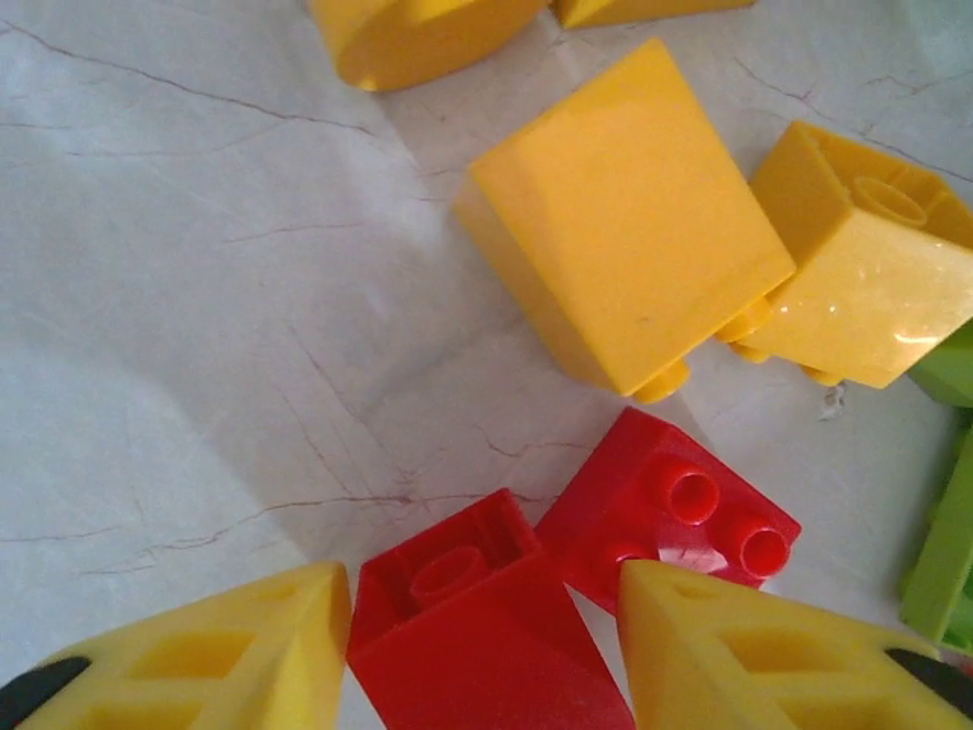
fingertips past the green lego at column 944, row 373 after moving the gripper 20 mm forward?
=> no
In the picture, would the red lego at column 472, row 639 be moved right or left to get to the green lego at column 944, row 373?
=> right
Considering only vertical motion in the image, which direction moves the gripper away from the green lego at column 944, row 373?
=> down
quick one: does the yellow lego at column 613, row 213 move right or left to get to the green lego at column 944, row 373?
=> right
